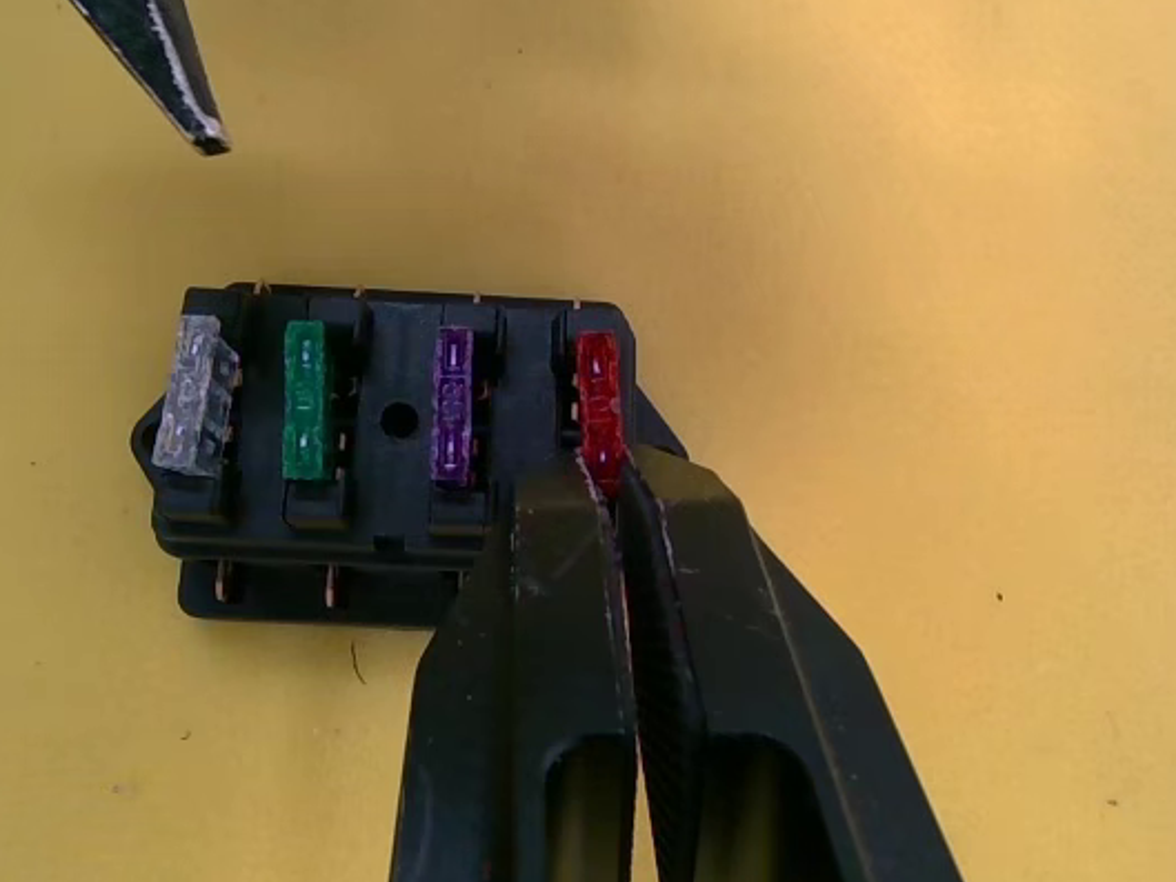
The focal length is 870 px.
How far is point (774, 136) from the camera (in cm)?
15.4
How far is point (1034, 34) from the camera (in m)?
0.160
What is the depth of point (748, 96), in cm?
15.6
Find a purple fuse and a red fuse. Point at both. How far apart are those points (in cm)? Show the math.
Purple fuse: pixel (450, 469), depth ≈ 11.6 cm
Red fuse: pixel (599, 358), depth ≈ 11.4 cm
Gap in the image plane ≈ 2.5 cm
Depth gap = 11.6 − 11.4 = 0.2 cm
Straight-line distance = √(gap in the image plane² + depth gap²) = √(2.5² + 0.2²) = 2.5 cm
